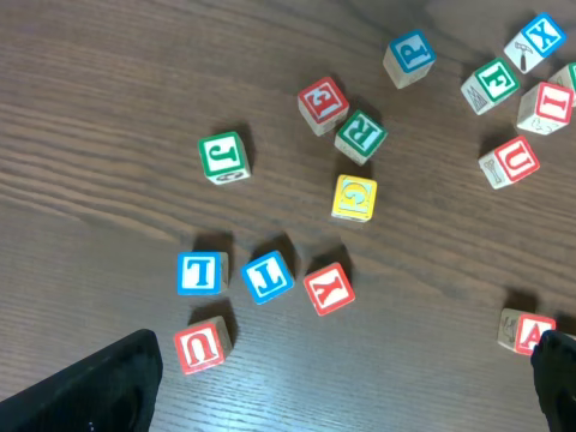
If a sideways scanning beam hits the red-lettered block at <329, 287> after the cube at <491, 84>, is it travelling toward the left or right?
Answer:
left
To wedge a folded napkin into the gap between the red-lettered block at <329, 287> and the cube at <491, 84>, which side of the red-lettered block at <329, 287> should it go against, from the camera's view: right or left?
Answer:
right
